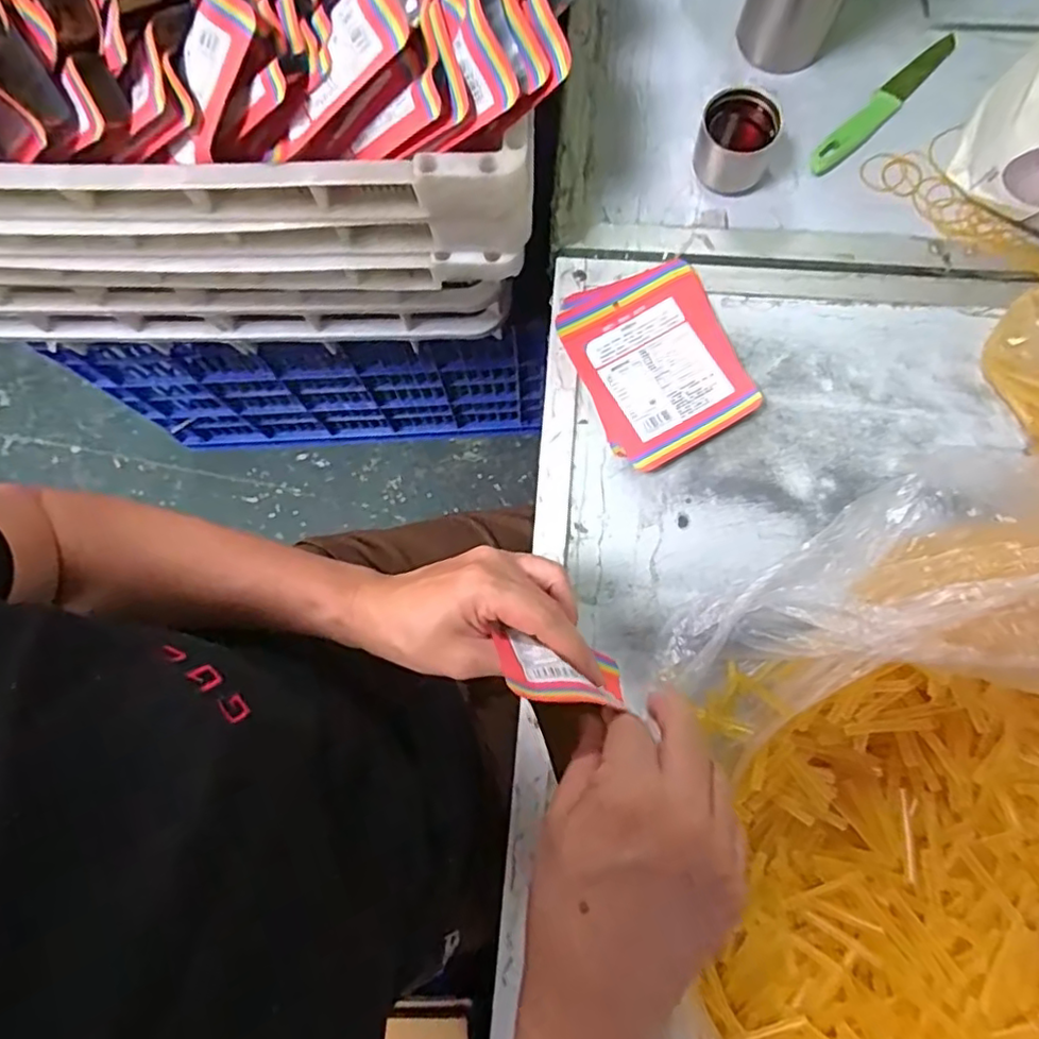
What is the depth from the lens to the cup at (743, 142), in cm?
52.6
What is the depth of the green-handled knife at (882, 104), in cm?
55.4
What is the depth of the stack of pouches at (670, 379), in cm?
51.2
